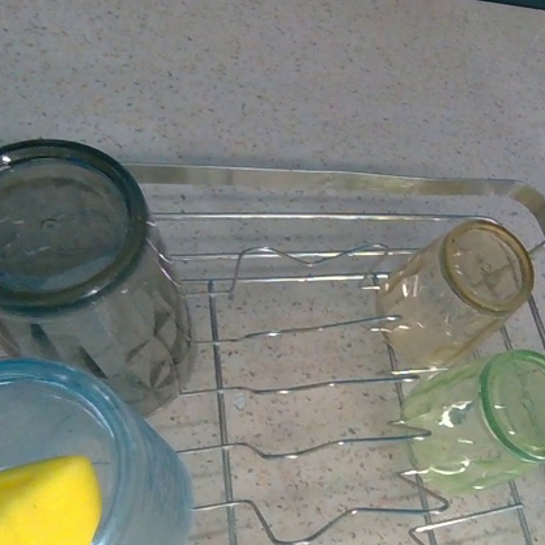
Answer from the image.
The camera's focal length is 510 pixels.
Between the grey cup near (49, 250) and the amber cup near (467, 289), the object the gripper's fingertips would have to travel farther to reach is the amber cup.
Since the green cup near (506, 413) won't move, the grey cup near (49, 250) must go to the right in the image to meet it.
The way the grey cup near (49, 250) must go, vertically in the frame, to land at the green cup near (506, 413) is down.
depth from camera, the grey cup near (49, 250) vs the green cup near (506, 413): closer
